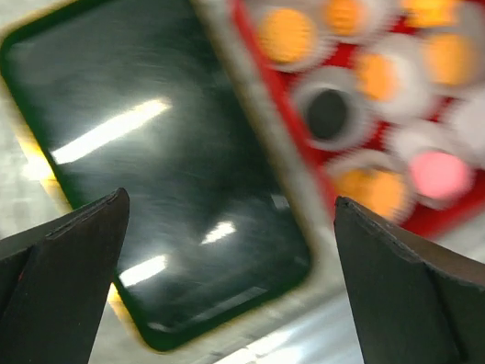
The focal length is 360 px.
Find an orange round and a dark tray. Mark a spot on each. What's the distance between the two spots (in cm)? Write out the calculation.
Orange round: pixel (286, 32), depth ≈ 31.3 cm
Dark tray: pixel (120, 87), depth ≈ 32.0 cm
Difference across the image ≈ 15.4 cm
Depth difference = 32.0 - 31.3 = 0.7 cm
Distance = √(difference across the image² + depth difference²) = √(15.4² + 0.7²) = 15.4 cm
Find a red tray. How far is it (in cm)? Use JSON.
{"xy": [426, 221], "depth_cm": 31.3}
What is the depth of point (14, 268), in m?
0.08
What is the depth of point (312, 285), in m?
0.35
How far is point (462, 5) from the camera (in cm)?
31.9
